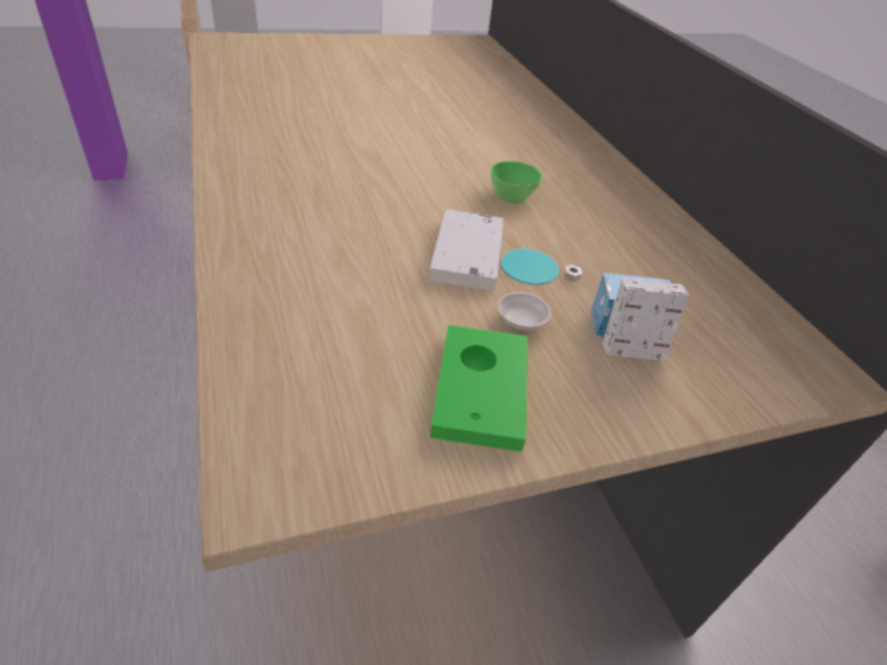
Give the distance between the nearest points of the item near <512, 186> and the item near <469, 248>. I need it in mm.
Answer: 87mm.
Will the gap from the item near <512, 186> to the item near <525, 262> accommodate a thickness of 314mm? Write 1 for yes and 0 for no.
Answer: 0
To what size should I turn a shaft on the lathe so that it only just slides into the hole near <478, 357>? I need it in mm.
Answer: 50mm.
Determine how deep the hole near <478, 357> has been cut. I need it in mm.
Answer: 19mm.
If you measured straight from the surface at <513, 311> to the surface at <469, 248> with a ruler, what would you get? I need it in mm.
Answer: 146mm.
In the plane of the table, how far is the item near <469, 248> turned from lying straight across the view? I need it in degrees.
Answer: 82 degrees.
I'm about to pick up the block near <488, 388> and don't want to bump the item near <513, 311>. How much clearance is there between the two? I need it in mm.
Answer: 22mm.
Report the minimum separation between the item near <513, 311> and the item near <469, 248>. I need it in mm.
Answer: 37mm.
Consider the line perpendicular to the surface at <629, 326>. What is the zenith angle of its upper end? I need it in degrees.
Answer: 80 degrees.
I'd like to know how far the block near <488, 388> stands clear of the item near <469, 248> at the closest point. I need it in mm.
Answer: 124mm.
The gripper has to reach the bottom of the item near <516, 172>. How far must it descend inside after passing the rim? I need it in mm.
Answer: 43mm.
